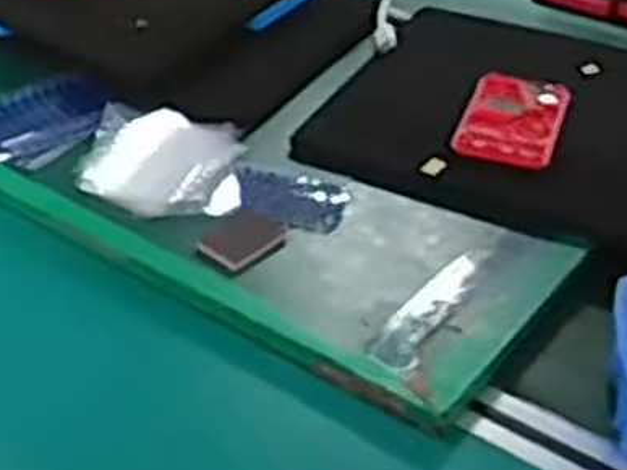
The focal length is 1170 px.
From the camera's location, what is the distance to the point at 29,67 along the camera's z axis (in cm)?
87.3

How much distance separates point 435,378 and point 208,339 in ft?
0.430

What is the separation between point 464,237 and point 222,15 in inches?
11.57

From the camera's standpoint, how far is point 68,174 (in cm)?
78.9

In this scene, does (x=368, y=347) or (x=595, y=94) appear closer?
(x=368, y=347)

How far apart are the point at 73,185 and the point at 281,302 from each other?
0.581ft

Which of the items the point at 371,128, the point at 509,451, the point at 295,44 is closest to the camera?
the point at 509,451

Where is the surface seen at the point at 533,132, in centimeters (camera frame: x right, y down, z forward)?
(14.9, -7.2, 85.6)

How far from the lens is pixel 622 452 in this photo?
65.9cm

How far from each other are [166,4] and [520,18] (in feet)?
1.023

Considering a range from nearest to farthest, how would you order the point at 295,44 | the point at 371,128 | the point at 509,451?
the point at 509,451, the point at 371,128, the point at 295,44

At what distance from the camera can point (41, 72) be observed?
2.844 feet

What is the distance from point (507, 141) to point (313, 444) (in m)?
0.299

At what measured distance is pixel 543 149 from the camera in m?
0.839

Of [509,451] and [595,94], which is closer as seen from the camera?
[509,451]

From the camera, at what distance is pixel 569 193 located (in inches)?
32.44

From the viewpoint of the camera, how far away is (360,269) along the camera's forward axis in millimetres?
742

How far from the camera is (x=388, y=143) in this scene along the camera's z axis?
860 millimetres

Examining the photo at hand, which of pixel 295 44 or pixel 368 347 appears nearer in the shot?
pixel 368 347

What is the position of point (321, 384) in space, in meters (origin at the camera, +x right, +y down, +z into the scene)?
(0.003, 0.084, 0.671)

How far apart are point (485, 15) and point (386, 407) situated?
484mm

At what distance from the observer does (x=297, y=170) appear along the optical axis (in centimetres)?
82.6

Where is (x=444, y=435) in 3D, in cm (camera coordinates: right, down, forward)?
(6.7, 10.6, 64.8)
